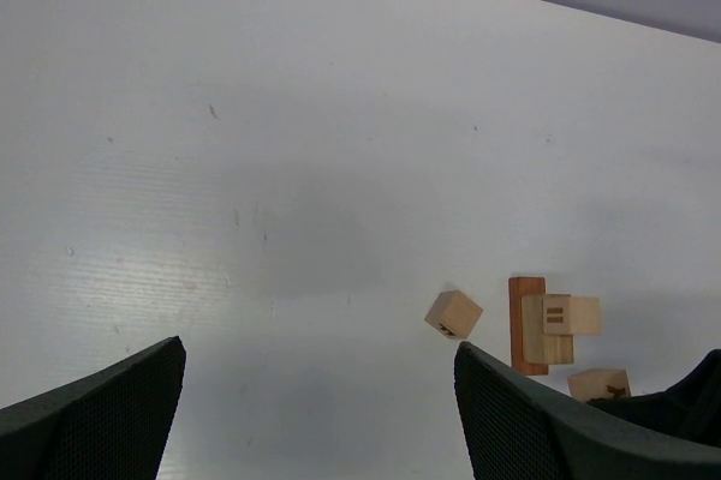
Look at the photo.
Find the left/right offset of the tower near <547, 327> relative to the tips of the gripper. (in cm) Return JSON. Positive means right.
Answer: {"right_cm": 17.9}
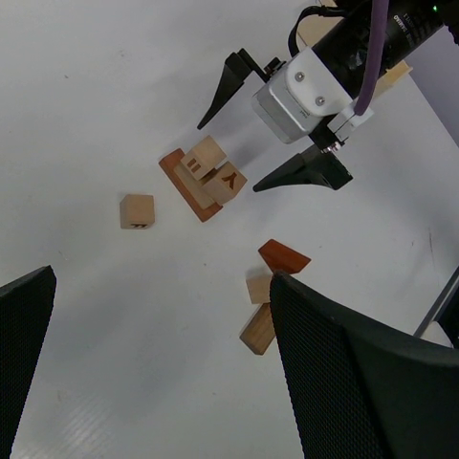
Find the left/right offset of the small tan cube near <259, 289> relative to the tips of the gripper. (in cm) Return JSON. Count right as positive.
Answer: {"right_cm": 10.3}
